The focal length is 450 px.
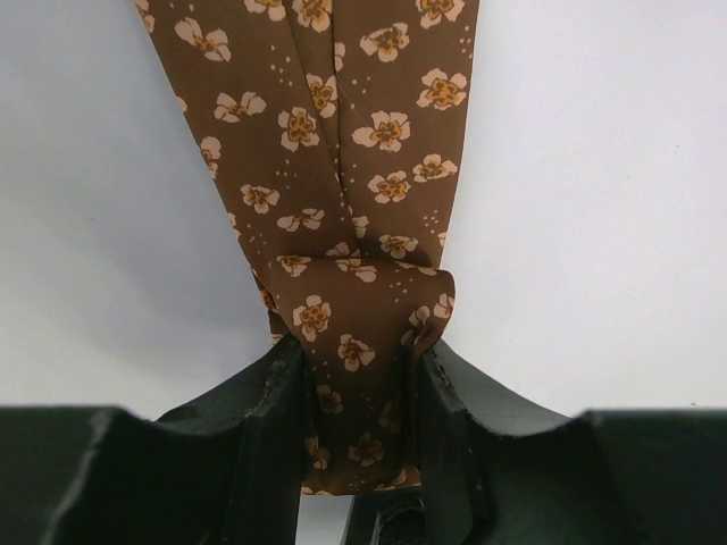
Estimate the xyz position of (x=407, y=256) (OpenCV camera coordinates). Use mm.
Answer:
(12, -6, 131)

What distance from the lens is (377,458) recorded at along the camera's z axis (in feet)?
0.405

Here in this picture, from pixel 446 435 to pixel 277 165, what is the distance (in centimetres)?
7.5

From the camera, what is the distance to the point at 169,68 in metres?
0.101

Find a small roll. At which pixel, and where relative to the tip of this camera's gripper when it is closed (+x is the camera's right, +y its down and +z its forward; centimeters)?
(358,329), offset (0.0, -0.4, -3.5)

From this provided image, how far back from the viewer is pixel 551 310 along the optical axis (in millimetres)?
151

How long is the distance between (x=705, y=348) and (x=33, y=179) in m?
0.228

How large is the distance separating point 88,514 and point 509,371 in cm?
15.3

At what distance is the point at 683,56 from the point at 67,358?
0.209 meters

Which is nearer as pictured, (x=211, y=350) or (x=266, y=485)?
(x=266, y=485)

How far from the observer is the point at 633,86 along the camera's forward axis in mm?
113

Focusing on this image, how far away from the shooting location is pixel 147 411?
0.568 feet

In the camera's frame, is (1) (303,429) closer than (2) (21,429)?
No

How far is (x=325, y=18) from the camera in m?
0.098

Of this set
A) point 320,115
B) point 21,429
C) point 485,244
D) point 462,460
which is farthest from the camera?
point 485,244

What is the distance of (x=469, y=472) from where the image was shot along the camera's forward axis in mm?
63

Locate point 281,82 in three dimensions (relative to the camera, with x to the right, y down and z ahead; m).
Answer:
(-0.020, -0.045, 0.102)

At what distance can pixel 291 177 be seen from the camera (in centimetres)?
11.4

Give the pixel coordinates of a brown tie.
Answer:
(341, 125)
